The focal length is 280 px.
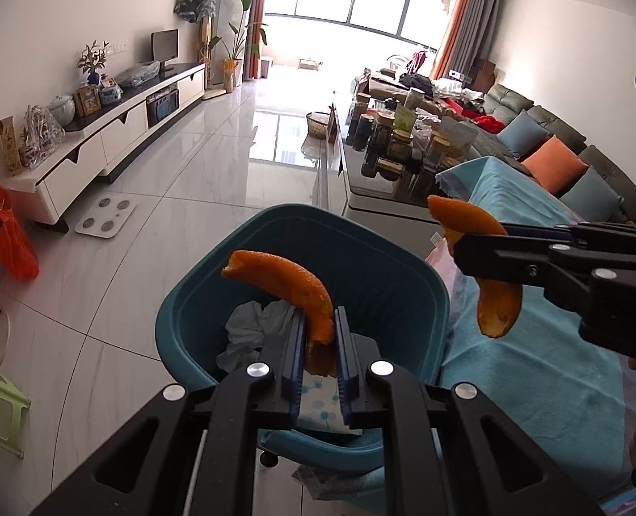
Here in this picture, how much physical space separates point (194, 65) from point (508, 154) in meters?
2.825

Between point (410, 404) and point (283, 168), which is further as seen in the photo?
point (283, 168)

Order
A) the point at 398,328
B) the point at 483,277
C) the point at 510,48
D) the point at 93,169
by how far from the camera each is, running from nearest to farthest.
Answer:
the point at 483,277 → the point at 398,328 → the point at 93,169 → the point at 510,48

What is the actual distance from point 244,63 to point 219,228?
9.169ft

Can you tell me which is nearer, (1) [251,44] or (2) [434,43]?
(1) [251,44]

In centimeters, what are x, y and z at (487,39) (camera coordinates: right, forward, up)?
(227.1, 222.4, 286.8)

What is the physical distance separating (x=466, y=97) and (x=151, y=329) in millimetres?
3198

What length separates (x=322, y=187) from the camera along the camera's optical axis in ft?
5.026

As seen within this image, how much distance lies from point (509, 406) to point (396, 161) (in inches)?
40.36

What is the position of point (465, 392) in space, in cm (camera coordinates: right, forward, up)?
(4.2, 6.3, -3.9)

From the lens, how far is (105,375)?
62.6 centimetres

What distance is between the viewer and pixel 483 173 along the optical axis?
1.210 feet

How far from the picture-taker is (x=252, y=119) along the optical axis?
2.093 metres

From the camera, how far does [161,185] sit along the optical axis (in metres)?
1.306

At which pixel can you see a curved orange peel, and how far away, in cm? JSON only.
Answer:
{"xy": [288, 283], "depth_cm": 13.7}

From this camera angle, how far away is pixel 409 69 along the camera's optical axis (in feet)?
9.513

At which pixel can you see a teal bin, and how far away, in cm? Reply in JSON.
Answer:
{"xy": [404, 279], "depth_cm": 26.1}

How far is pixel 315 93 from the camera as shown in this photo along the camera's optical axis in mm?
2890

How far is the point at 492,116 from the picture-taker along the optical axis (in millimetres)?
1998

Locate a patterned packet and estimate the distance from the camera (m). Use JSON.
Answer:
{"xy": [319, 409], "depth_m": 0.220}

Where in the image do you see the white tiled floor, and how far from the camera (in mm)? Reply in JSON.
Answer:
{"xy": [190, 207], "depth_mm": 1230}

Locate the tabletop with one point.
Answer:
[552,359]
